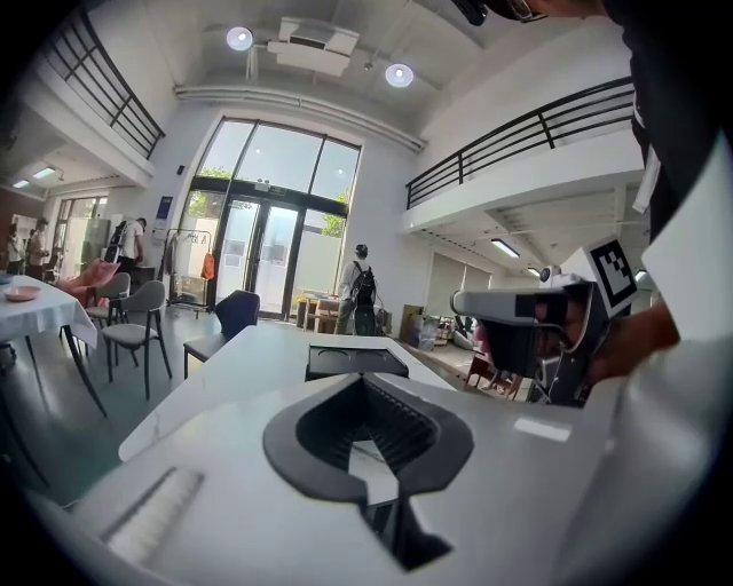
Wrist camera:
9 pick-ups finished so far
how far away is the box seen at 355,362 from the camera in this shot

Its depth is about 0.42 m.

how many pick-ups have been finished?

9 pick-ups have been finished so far.

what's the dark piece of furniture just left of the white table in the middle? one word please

chair

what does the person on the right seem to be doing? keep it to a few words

holding a hand-held device over the table

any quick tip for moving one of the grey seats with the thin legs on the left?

lift it by the backrest and seat

